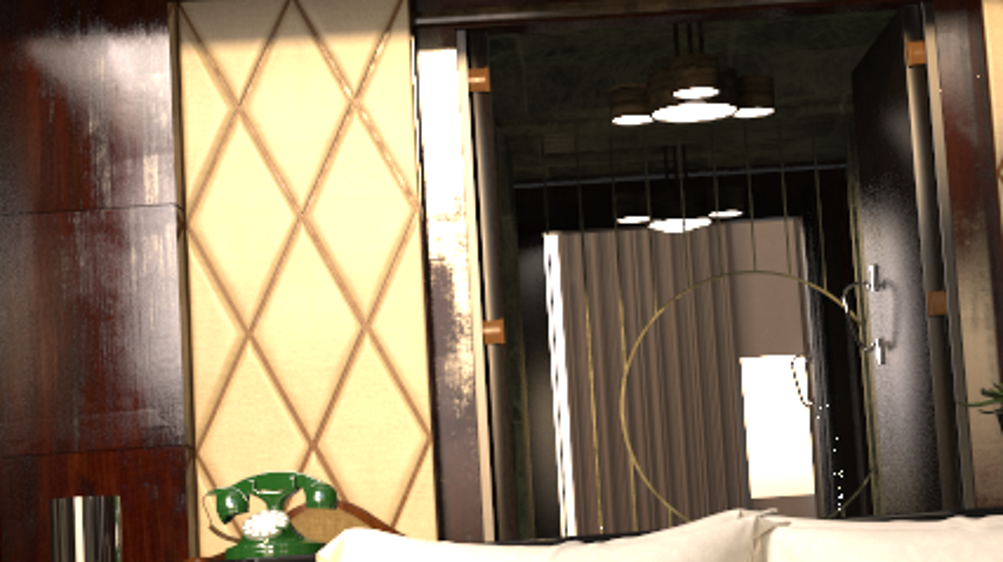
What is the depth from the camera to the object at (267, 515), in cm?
318.2
